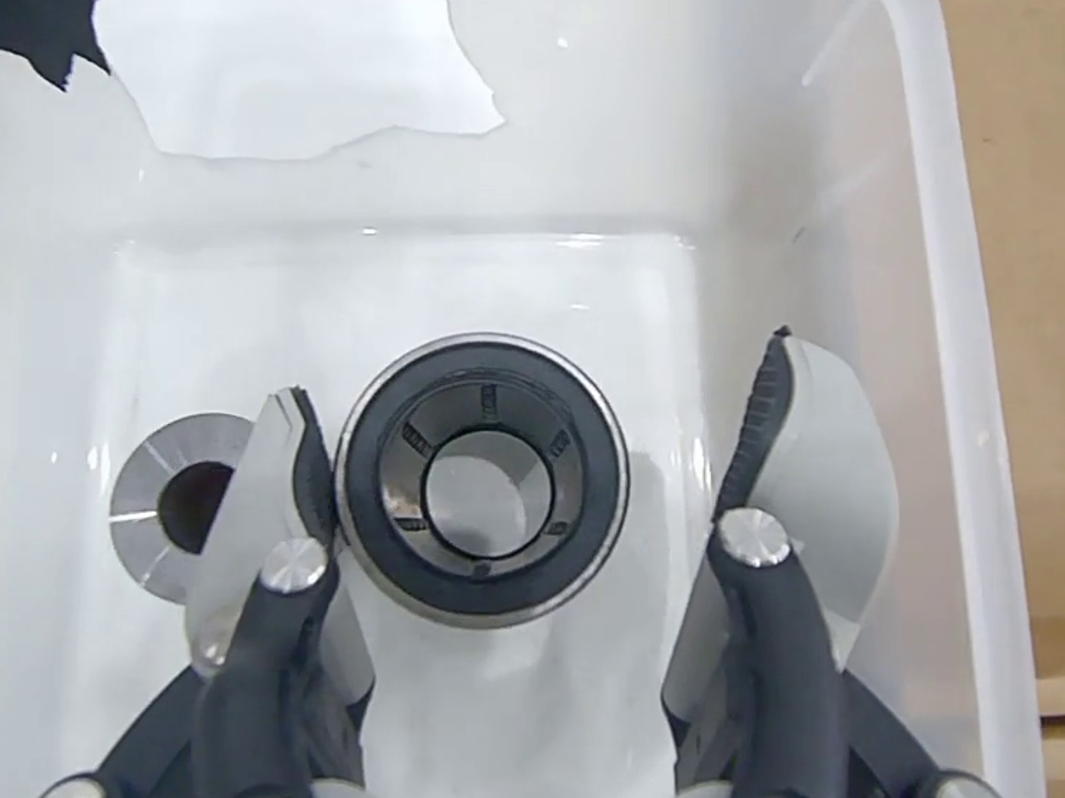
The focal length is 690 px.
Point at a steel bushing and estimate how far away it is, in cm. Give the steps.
Location: (179, 513)
Opposite edges: (134, 577), (200, 413)
Size in the image = √((200 - 134)² + (577 - 413)²) = 177 px
Actual size ≈ 3.4 cm
Depth = focal length · actual size / size in the image = 690 · 3.4 / 177 = 13.3 cm
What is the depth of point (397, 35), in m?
0.127
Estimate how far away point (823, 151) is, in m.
0.135
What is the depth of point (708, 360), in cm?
19.7
